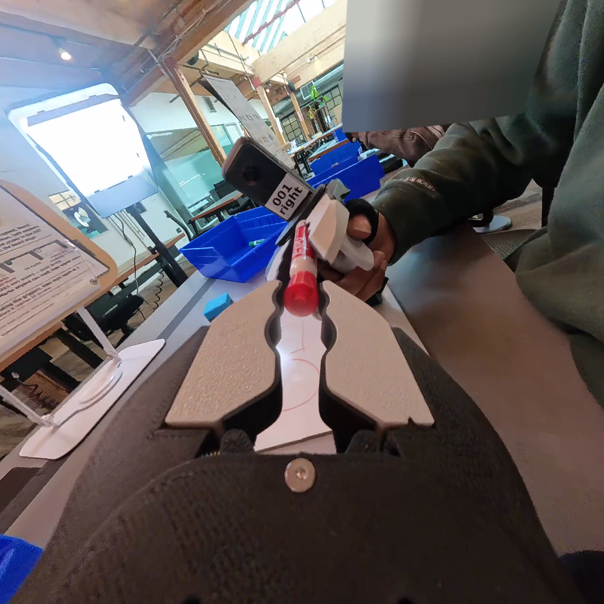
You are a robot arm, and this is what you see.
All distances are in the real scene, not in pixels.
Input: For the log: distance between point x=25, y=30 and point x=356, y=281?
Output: Straight line: 566.5 cm.
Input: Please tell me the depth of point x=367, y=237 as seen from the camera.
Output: Approximately 20.0 cm.
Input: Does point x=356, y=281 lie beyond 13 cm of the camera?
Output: yes
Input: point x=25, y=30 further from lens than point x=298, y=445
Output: yes
